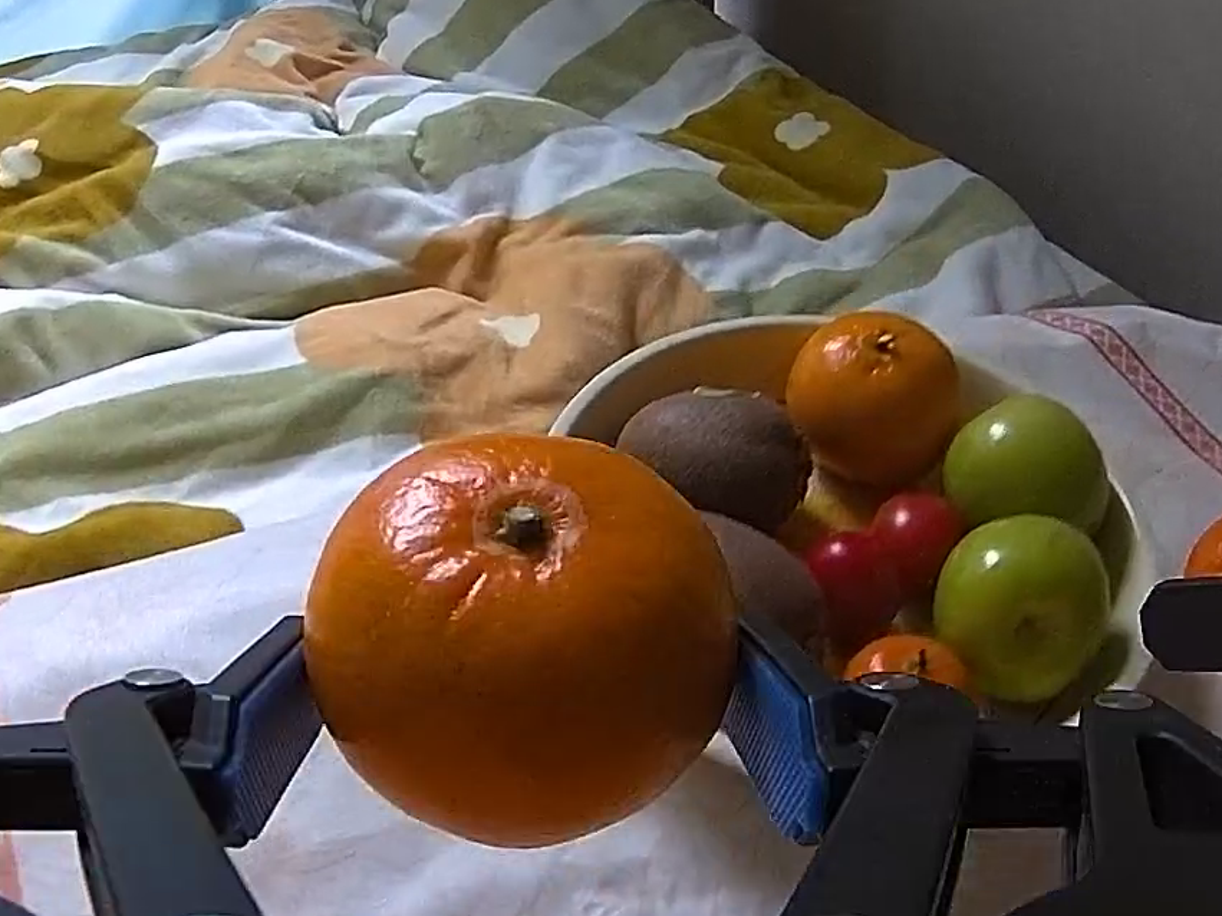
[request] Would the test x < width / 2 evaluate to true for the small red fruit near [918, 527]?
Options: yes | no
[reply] no
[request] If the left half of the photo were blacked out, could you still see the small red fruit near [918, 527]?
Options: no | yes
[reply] yes
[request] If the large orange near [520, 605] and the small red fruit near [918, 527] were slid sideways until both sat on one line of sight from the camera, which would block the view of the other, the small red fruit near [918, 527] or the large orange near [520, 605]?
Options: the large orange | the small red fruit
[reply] the large orange
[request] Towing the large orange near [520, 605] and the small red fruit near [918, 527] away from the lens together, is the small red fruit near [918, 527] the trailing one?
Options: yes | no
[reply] no
